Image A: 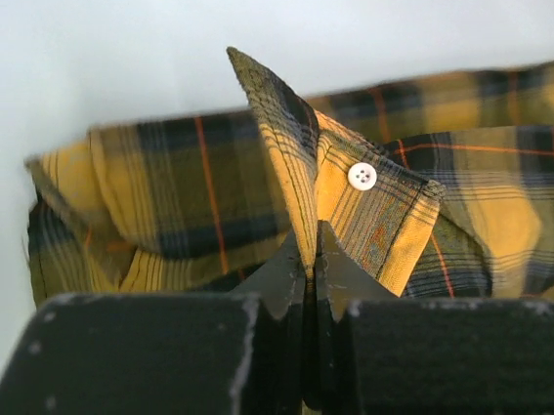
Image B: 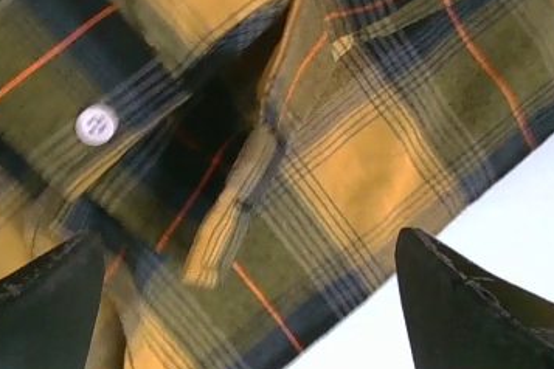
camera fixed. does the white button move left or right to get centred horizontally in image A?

Left.

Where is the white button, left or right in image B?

Left.

